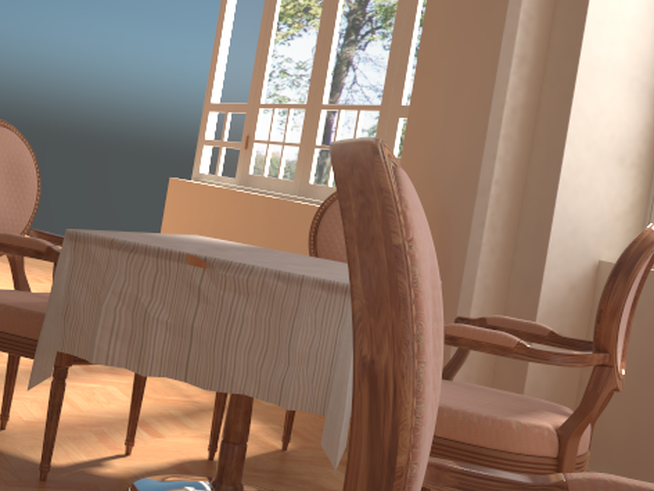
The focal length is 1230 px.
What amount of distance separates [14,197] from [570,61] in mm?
1776

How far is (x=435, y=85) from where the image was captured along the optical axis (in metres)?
4.33

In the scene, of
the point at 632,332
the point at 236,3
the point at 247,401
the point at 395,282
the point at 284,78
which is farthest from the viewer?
the point at 236,3

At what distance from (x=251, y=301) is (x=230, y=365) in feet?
0.51

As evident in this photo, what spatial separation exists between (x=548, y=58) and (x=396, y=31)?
1.77m

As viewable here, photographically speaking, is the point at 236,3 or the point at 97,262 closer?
the point at 97,262

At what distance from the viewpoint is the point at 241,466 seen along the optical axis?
3.27 metres

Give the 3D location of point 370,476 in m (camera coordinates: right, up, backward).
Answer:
(0.03, -0.18, -0.96)

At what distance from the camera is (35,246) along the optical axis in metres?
3.23

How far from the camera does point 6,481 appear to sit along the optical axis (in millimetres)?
3156

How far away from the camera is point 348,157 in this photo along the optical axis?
3.44 feet

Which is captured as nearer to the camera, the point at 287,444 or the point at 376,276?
the point at 376,276

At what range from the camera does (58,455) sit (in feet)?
11.6

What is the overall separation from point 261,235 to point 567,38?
110 inches

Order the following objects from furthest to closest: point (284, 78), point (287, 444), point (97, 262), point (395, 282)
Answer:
point (284, 78) → point (287, 444) → point (97, 262) → point (395, 282)

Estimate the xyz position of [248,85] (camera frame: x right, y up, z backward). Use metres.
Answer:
(-0.47, 0.96, -7.29)

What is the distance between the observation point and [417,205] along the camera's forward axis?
111cm

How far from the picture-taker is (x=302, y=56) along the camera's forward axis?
262 inches

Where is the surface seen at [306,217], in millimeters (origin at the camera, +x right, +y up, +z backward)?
(-99, 138, -5959)

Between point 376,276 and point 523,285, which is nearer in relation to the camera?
point 376,276

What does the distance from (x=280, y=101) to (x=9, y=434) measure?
3524 millimetres

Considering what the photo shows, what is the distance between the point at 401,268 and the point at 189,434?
3.25 meters

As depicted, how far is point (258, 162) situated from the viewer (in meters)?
7.00
